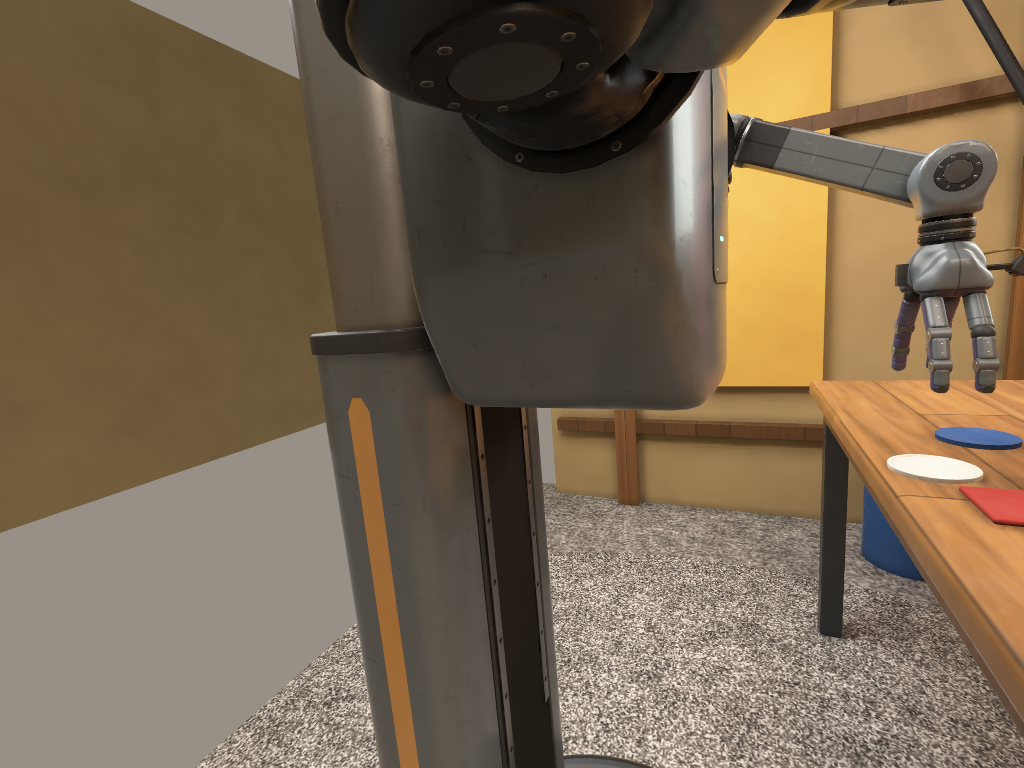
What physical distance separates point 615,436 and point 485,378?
207.8 centimetres

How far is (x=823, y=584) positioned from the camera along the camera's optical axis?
1362mm

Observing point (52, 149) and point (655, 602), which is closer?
point (655, 602)

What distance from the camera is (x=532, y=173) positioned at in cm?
24.5

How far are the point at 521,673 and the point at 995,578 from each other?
460 mm

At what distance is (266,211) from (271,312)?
2.924ft

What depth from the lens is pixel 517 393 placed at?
31.1 cm

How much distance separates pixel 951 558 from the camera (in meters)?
0.479

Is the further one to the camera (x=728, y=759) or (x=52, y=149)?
(x=52, y=149)

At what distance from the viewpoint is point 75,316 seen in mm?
2983

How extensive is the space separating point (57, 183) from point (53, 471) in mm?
1767

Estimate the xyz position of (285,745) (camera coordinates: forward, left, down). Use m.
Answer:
(1.182, 0.566, 0.904)

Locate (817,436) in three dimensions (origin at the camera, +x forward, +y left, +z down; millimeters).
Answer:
(1949, -1260, 217)

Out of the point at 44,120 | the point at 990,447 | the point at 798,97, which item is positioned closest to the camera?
the point at 990,447

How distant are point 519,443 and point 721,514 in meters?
2.011

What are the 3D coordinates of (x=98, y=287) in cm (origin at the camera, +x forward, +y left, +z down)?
(309.0, 270.4, -63.1)

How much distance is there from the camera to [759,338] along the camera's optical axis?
1970 millimetres

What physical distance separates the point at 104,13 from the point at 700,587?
4838mm

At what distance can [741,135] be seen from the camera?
774 mm

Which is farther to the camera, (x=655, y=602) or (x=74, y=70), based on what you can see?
(x=74, y=70)

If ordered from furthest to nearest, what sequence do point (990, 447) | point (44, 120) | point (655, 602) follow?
point (44, 120) → point (655, 602) → point (990, 447)

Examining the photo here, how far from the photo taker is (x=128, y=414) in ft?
10.633

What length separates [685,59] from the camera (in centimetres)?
17.5
